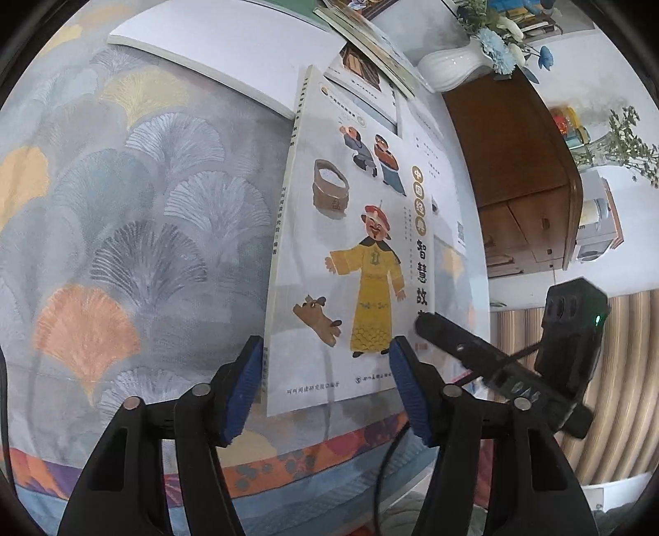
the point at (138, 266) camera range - 3 inches
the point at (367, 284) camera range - 7 inches
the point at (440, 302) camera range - 9 inches
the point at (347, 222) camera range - 6 inches
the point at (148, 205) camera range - 4 inches
